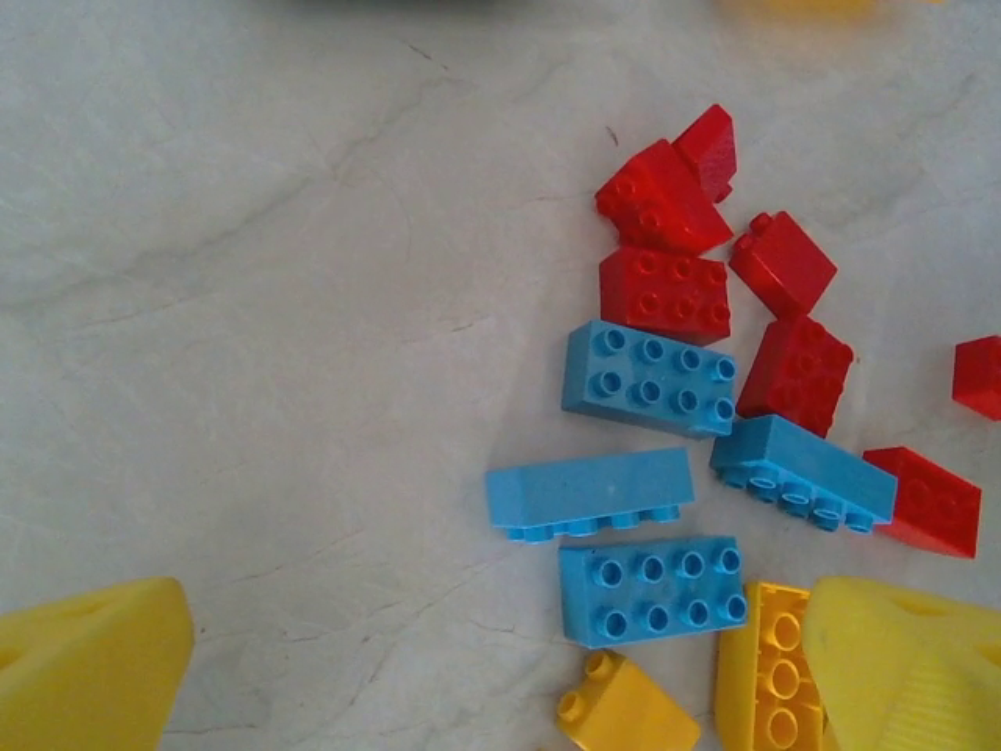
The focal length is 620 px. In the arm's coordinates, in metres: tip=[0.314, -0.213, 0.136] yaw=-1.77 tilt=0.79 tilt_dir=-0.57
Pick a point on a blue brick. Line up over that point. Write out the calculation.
Blue brick: pixel (631, 376)
Going straight down, the gripper lands at: (368, 576)
Offset right in the picture: about 0.088 m
Offset up in the picture: about 0.069 m
Picture right, in the arm's axes = (cos(yaw), sin(yaw)) = (cos(-1.77), sin(-1.77)) = (-0.198, -0.980)
Picture up, in the arm's axes = (-sin(yaw), cos(yaw)) = (0.980, -0.198)
Move = offset right * picture right + offset up * picture up = 0.088 * (-0.198, -0.980) + 0.069 * (0.980, -0.198) = (0.050, -0.100) m
Goal = tip + move = (0.314, -0.213) + (0.050, -0.100) = (0.364, -0.313) m
Distance to move = sqrt(0.050^2 + (-0.100)^2) = 0.112 m
Lined up before moving (within 0.02 m)? 0.112 >= 0.02, so no
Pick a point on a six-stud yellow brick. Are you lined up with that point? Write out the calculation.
Six-stud yellow brick: pixel (770, 711)
Going straight down, the gripper lands at: (368, 576)
Offset right in the picture: about 0.138 m
Offset up in the picture: about -0.048 m
Picture right, in the arm's axes = (cos(yaw), sin(yaw)) = (cos(-1.77), sin(-1.77)) = (-0.198, -0.980)
Picture up, in the arm's axes = (-sin(yaw), cos(yaw)) = (0.980, -0.198)
Move = offset right * picture right + offset up * picture up = 0.138 * (-0.198, -0.980) + (-0.048) * (0.980, -0.198) = (-0.074, -0.126) m
Goal = tip + move = (0.314, -0.213) + (-0.074, -0.126) = (0.240, -0.339) m
Distance to move = sqrt((-0.074)^2 + (-0.126)^2) = 0.146 m
Lined up (within 0.02 m)? 0.146 >= 0.02, so no
